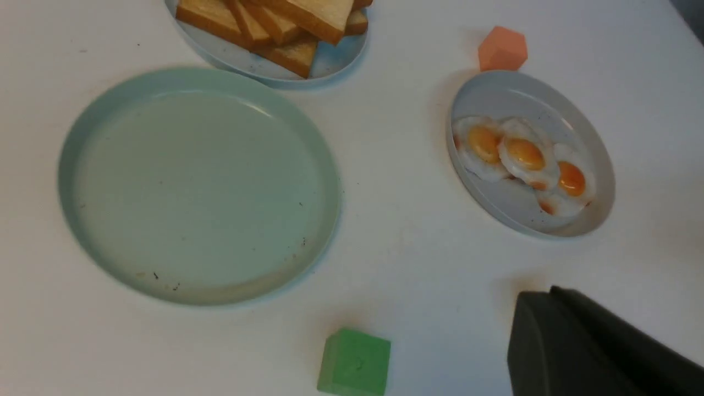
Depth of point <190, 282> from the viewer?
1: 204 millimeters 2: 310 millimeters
2: 310 millimeters

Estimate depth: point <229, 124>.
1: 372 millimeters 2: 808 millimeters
1: 372 millimeters

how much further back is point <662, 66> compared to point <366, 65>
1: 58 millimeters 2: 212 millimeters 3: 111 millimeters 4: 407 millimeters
2: 212 millimeters

